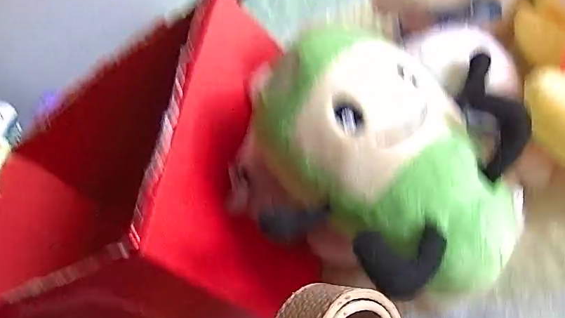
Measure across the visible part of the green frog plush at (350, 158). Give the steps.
True size: about 11.2 cm
Endpoints: (258, 140), (517, 192)
Apparent size = sqrt((517 - 258)^2 + (192 - 140)^2) = 264 px
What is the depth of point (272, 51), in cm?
33.6
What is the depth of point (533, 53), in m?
0.246
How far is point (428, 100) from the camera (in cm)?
19.8
